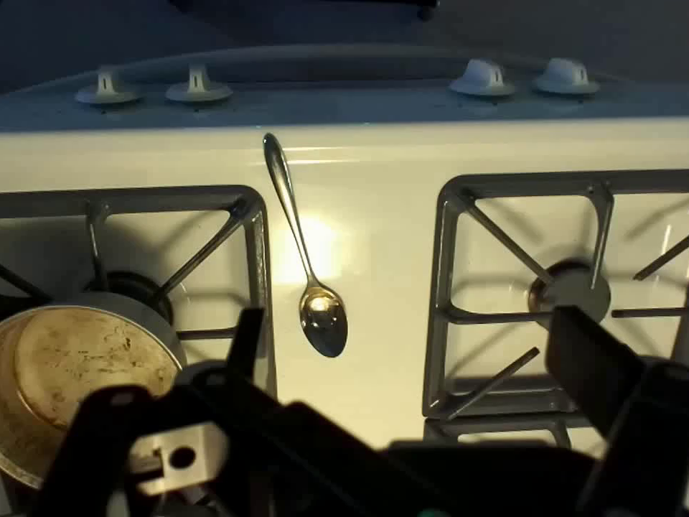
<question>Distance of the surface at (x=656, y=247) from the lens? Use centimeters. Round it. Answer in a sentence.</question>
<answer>The camera sees the surface at (x=656, y=247) at a depth of 47 centimeters.</answer>
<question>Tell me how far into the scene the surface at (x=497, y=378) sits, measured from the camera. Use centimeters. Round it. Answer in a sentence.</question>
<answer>The z-distance from the camera to the surface at (x=497, y=378) is 49 centimeters.</answer>
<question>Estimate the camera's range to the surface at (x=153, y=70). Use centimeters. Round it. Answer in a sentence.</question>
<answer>The range from the camera to the surface at (x=153, y=70) is 46 centimeters.</answer>
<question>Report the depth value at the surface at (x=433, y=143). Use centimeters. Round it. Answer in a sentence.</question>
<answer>The z-distance from the camera to the surface at (x=433, y=143) is 42 centimeters.</answer>
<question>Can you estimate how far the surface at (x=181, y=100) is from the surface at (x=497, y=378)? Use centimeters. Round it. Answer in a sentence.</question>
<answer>The straight-line distance between the surface at (x=497, y=378) and the surface at (x=181, y=100) is 37 centimeters.</answer>
